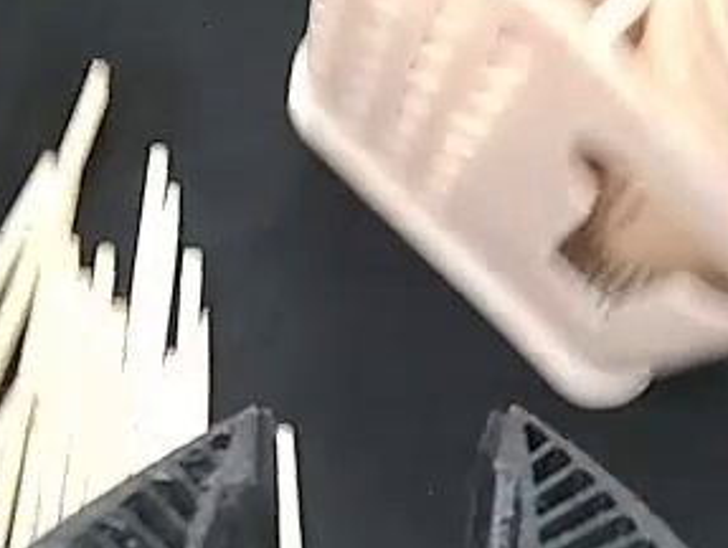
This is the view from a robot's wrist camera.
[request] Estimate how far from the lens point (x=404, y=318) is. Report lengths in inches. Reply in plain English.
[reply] Around 13.3 in.
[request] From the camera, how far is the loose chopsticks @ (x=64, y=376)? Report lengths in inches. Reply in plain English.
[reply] Depth: 12.9 in.
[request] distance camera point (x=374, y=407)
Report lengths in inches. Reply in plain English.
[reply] Looks like 13.1 in.
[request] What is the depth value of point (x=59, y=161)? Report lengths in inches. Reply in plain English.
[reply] About 13.2 in from the camera.
